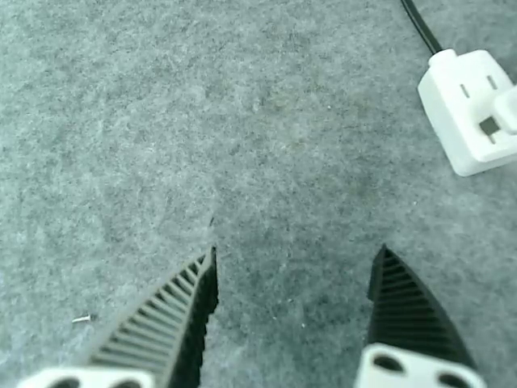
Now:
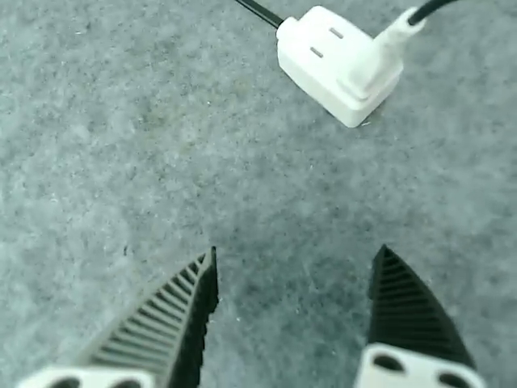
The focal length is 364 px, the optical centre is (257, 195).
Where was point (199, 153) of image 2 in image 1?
[305, 152]
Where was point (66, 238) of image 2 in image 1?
[152, 189]
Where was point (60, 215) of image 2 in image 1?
[152, 165]
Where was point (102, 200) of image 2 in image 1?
[197, 165]
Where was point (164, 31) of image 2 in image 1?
[303, 24]
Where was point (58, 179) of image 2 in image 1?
[161, 130]
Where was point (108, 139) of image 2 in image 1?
[220, 109]
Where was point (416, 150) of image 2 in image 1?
out of view
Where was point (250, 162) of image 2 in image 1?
[354, 178]
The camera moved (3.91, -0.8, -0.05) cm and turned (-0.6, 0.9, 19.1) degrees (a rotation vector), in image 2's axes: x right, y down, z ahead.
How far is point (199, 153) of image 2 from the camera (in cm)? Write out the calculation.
Same point in image 1: (305, 152)
Lens distortion: small
Without the rotation = (305, 152) rotated by (0.6, -0.9, -19.1) degrees = (282, 136)
Parallax in x = 282 - 199 = 83 px
Pixels from centre = 282 - 257 = 25 px
Depth = (focal length * move right - pixels from centre * move ahead) / parallax = (364 * 3.91 - 25 * (-0.05)) / 83 = (1423.24 - (-1.25)) / 83 = 1424.49 / 83 = 17.2 cm
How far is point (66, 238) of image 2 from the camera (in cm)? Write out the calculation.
Same point in image 1: (152, 189)
Lens distortion: small
Without the rotation = (152, 189) rotated by (0.6, -0.9, -19.1) degrees = (149, 221)
Parallax in x = 149 - 66 = 83 px
Pixels from centre = 149 - 257 = -108 px
Depth = (focal length * move right - pixels from centre * move ahead) / parallax = (364 * 3.91 - (-108) * (-0.05)) / 83 = (1423.24 - 5.4) / 83 = 1417.84 / 83 = 17.1 cm
